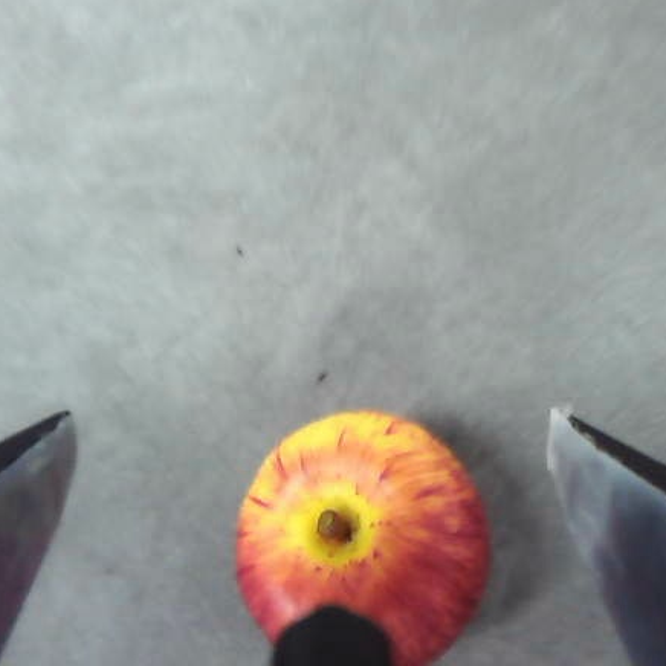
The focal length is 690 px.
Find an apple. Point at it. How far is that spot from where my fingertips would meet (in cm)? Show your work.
Where the fingertips would meet: at (321, 430), depth: about 13.4 cm
Apple: at (362, 520), depth: about 17.7 cm
Forward = object depth - fingertip depth = 17.7 - 13.4 = 4.3 cm
Right of the fingertips: about 1.1 cm
Down from the fingertips: about 3.1 cm
Total distance = sqrt(forward^2 + right^2 + down^2) = sqrt(4.3^2 + 1.1^2 + 3.1^2) = 5.4 cm
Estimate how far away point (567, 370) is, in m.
0.245
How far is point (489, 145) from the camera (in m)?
0.293
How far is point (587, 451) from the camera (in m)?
0.119
